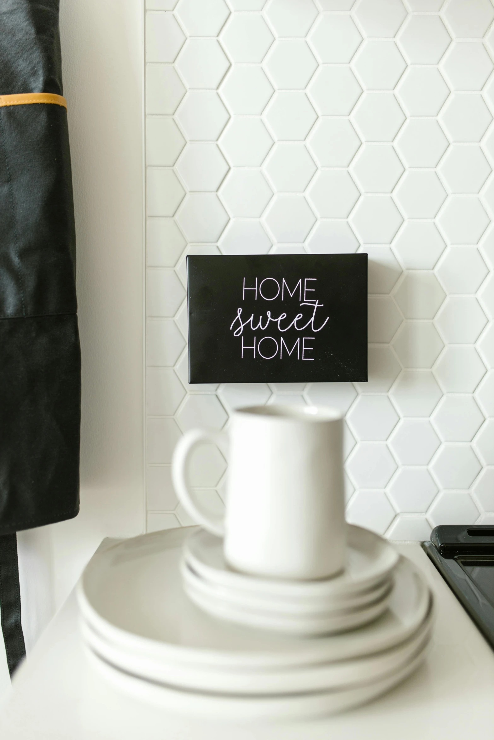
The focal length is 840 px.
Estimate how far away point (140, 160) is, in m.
0.915
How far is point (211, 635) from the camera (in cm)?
57.0
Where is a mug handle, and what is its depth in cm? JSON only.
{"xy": [184, 476], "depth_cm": 62.0}
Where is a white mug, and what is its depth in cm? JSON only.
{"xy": [277, 491], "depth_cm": 59.4}
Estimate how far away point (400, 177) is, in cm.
91.2
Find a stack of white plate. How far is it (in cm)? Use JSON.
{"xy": [238, 655], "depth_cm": 54.4}
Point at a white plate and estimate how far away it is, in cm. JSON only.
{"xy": [196, 638], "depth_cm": 56.7}
